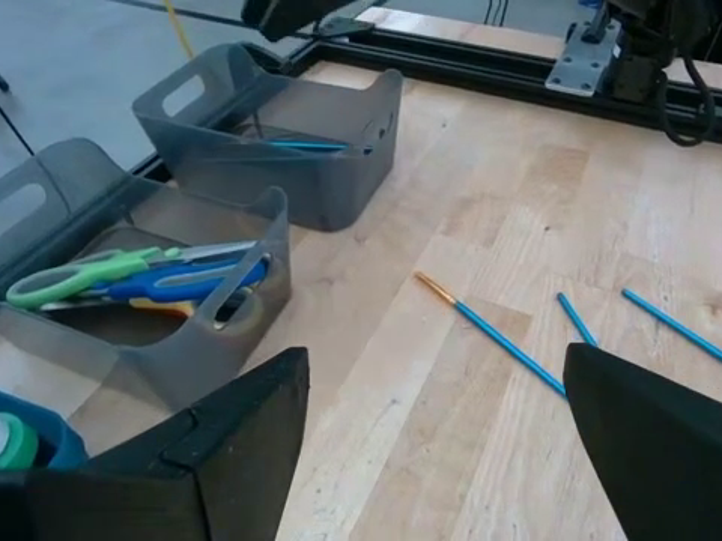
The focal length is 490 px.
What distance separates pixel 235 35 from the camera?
2.79 metres

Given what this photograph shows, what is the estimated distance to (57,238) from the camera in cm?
38.0

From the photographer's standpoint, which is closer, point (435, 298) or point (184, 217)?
point (435, 298)

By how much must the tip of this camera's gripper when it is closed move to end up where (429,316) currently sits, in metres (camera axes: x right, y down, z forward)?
(0.032, 0.012, 0.230)

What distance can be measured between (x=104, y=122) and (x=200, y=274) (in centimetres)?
224.9

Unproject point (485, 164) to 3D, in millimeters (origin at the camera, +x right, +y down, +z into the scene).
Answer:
(117, -99, 452)

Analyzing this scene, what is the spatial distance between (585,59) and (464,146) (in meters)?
0.20

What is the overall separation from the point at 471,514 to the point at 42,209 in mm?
356

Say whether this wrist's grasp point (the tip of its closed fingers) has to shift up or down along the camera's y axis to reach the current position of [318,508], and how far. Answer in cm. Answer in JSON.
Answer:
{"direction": "down", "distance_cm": 10.7}

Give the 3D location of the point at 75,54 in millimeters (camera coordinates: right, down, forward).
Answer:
(-1517, -1153, 2683)

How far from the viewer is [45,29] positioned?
2.94 metres

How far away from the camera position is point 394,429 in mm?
285

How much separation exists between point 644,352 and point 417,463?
16.7 cm

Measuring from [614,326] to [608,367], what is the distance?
0.27 meters

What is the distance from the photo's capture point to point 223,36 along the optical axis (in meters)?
2.77

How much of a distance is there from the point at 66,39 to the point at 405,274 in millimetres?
3252

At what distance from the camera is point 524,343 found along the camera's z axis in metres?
0.32

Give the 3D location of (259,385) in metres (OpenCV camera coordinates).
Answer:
(-0.017, 0.020, 0.085)

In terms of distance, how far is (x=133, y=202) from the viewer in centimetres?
41.1

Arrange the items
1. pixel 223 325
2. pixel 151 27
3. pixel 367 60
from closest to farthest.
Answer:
pixel 223 325
pixel 367 60
pixel 151 27

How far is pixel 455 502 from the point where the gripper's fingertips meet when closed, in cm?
18.2

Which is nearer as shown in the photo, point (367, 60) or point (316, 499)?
point (316, 499)

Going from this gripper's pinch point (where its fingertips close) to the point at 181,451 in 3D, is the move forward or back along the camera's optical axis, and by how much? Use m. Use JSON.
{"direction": "back", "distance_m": 0.045}

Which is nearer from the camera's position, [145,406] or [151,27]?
[145,406]

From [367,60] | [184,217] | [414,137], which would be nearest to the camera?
[184,217]

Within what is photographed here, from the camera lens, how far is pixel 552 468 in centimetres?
26.2

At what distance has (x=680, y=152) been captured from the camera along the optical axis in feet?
1.46
